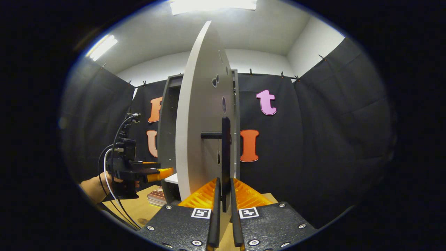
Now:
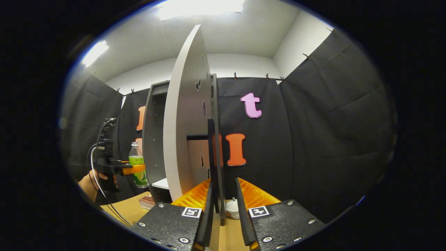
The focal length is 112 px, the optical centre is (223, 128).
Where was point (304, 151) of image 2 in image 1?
[314, 151]
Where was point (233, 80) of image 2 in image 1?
[249, 76]
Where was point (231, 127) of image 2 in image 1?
[246, 123]
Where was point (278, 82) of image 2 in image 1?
[292, 81]
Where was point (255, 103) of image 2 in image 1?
[270, 100]
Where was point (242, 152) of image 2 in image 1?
[255, 148]
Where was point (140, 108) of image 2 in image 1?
[152, 100]
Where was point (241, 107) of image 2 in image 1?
[256, 103]
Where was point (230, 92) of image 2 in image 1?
[246, 88]
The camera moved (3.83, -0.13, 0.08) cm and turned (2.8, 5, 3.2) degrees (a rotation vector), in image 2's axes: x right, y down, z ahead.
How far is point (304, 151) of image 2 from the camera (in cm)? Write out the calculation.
In image 1: (314, 151)
Lens distortion: too large to triangulate
Depth: about 72.6 cm
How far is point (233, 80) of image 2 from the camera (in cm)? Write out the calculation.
In image 1: (249, 76)
Lens distortion: too large to triangulate
Depth: about 113.7 cm
